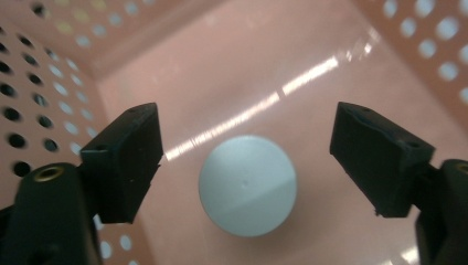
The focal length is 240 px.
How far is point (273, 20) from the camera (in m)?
0.169
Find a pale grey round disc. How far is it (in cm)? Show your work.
Pixel: (247, 184)
Endpoints: (247, 136), (247, 235)
Size in the image = 235 - 136 = 99 px
Real size ≈ 3.9 cm
Depth = focal length · real size / size in the image = 240 · 3.9 / 99 = 9.5 cm
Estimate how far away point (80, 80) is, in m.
0.177
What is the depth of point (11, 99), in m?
0.122
